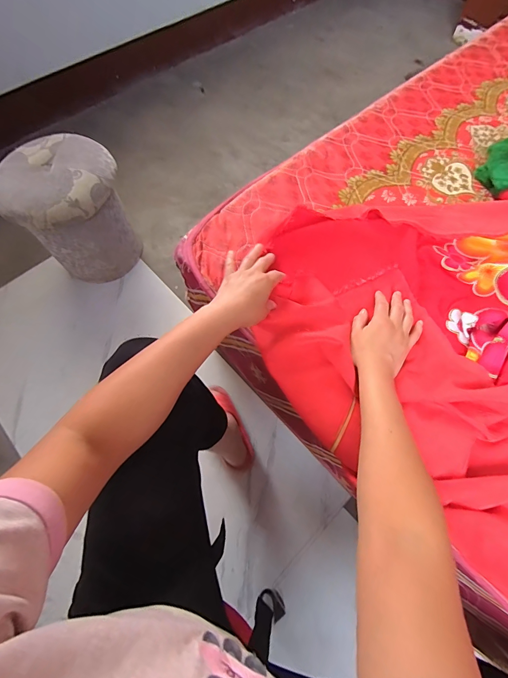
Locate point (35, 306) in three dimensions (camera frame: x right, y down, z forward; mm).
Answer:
(-677, -103, 1047)

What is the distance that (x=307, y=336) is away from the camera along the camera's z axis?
0.513m

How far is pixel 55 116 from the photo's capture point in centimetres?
126.6

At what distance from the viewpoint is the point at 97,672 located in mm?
227

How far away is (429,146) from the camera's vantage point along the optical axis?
0.709 meters

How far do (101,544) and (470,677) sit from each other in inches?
16.42

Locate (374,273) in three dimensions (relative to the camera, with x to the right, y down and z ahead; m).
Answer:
(0.214, -0.117, 0.579)

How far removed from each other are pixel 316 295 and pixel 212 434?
298 millimetres

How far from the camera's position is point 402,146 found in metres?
0.704

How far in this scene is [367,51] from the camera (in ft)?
4.910

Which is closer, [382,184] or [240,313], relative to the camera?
[240,313]

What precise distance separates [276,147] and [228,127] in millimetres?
207

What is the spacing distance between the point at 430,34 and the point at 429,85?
1.180 meters

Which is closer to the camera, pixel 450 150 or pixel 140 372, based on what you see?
pixel 140 372

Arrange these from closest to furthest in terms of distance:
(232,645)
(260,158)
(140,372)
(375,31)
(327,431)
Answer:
(232,645), (140,372), (327,431), (260,158), (375,31)

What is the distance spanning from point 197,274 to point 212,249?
0.062m

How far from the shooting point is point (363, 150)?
2.292ft

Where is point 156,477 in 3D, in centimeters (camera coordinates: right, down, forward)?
(-14.6, 20.6, 51.0)

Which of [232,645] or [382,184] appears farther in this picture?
[382,184]

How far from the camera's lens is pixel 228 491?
2.777 feet

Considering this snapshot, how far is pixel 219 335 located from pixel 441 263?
423 mm

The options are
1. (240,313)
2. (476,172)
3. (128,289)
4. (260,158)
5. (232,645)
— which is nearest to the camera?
(232,645)

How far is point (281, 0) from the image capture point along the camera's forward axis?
152.4cm
